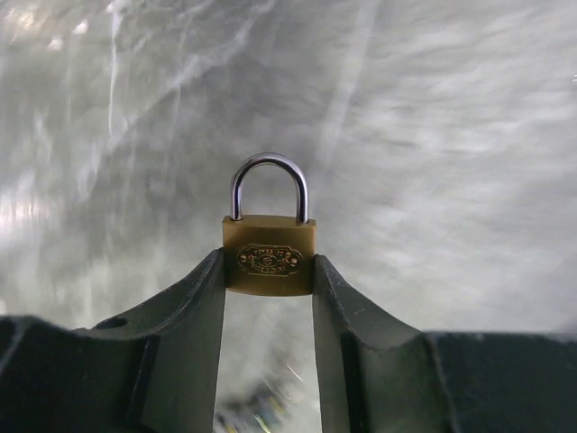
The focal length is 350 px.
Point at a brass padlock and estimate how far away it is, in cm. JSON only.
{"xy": [269, 248], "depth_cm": 13.7}
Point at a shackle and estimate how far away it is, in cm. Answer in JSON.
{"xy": [257, 160], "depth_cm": 13.1}
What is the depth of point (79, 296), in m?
0.172
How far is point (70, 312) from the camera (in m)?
0.174
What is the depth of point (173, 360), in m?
0.069
